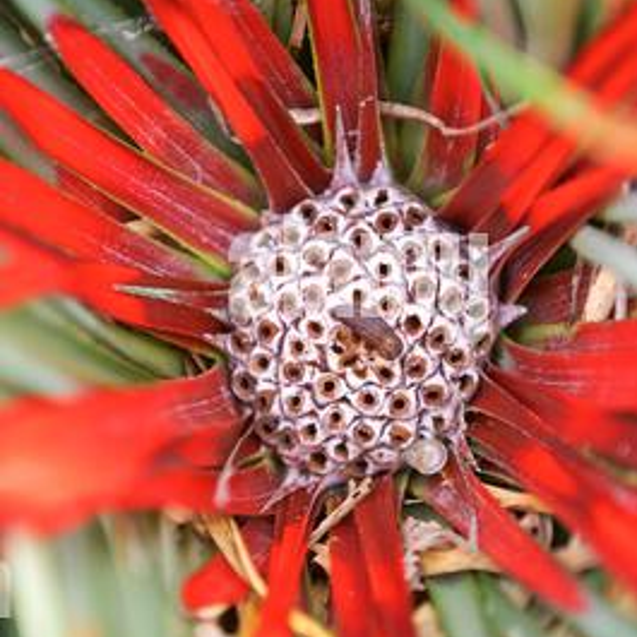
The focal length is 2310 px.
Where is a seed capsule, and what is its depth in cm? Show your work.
Position in the image: (356, 335)
Edge pixels: (349, 188), (361, 477)
Size in the image = sqrt((361 - 349)**2 + (477 - 188)**2) = 289 px
True size ~ 5.7 cm
Depth = focal length * true size / size in the image = 2310 * 5.7 / 289 = 45.6 cm
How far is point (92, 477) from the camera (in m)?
0.36
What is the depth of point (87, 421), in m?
0.38
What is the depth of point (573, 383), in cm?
44.2
